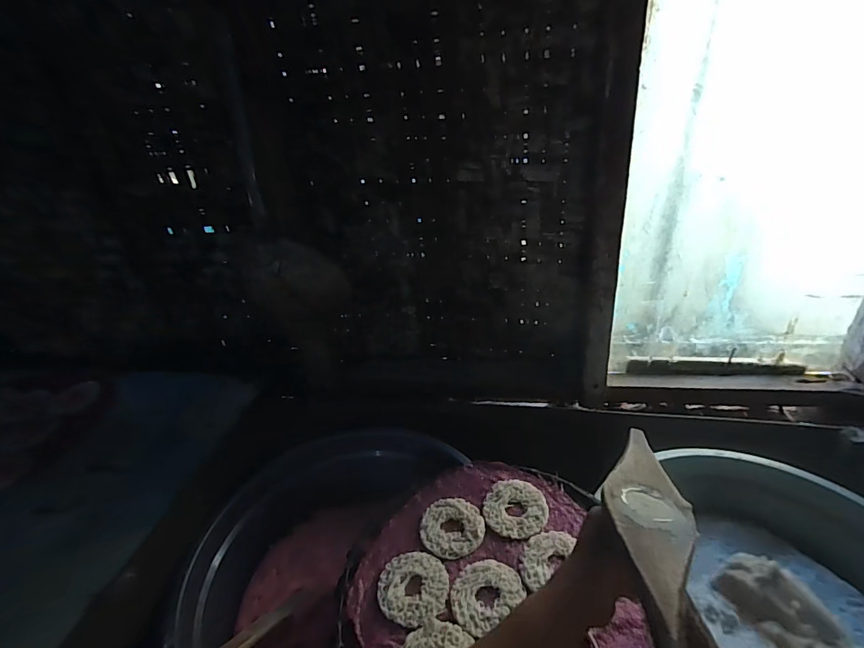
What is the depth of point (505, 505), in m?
0.554
